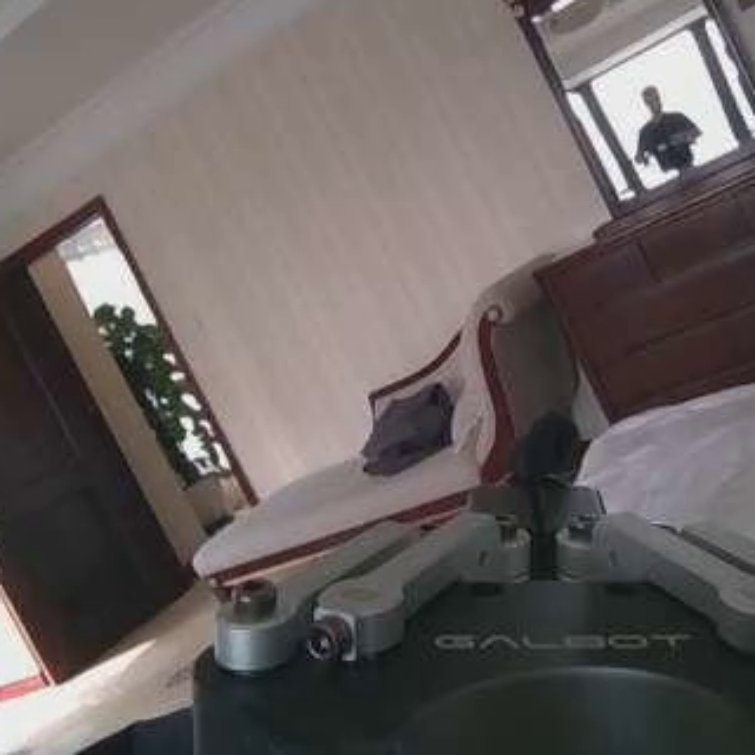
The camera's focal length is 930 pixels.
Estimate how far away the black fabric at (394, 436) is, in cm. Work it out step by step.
Physical size ≈ 41.8 cm
Opposite edges: (362, 453), (451, 409)
Size in pixels = √((451 - 362)² + (453 - 409)²) = 99 px
Distance = focal length · physical size / size in pixels = 930 · 41.8 / 99 = 392.7 cm
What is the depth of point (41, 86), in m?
3.941
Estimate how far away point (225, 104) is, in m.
4.241
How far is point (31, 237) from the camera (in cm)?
489.6
